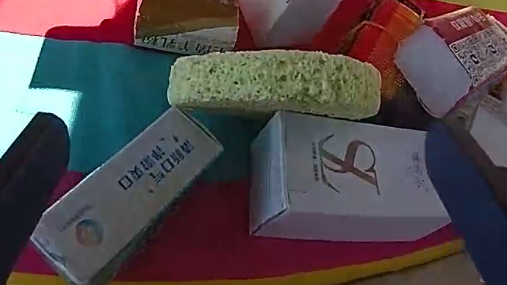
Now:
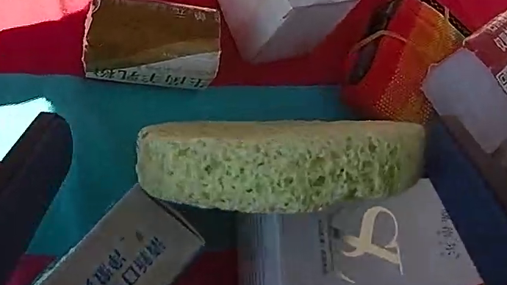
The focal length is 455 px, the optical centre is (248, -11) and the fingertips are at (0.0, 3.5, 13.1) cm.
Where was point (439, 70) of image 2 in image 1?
[406, 45]
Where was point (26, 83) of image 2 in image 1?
[85, 48]
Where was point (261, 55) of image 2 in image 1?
[270, 37]
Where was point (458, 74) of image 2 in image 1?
[420, 46]
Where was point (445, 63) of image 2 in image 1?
[410, 38]
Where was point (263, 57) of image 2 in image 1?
[271, 39]
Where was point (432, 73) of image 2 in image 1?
[401, 48]
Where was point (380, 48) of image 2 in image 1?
[363, 32]
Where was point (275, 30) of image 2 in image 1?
[280, 14]
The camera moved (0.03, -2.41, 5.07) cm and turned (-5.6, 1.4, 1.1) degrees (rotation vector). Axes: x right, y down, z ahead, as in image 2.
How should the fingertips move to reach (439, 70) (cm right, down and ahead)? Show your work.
Same point in image 1: (406, 45)
Lens distortion: large, but it has little effect on this depth
Corrected for the turn = (406, 45) rotated by (5.6, -1.4, -1.1) degrees = (393, -3)
Parallax in y = -3 - 70 = -73 px
Pixels from centre = -3 - (-11) = 8 px
Depth = (focal length * move down - pixels from centre * move ahead) / parallax = (455 * (-2.41) - 8 * 5.07) / (-73) = (-1096.55 - 40.56) / (-73) = -1137.11 / (-73) = 15.6 cm
Right of the camera ≈ 7.1 cm
Down from the camera ≈ 3.0 cm
From the fingertips = (right, down, depth) - fingertips = (7.1, 3.0, 15.6) - (0.0, 3.5, 13.1) = (7.1, -0.5, 2.5) cm
Between the fingers? no
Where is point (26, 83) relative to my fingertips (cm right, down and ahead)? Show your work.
Same point in image 1: (85, 48)
Lens distortion: too large to triangulate
Depth ≈ 14.3 cm
Right of the camera ≈ -7.8 cm
Down from the camera ≈ 3.3 cm
From the fingertips = (right, down, depth) - fingertips = (-7.8, 3.3, 14.3) - (0.0, 3.5, 13.1) = (-7.8, -0.2, 1.2) cm
Between the fingers? no
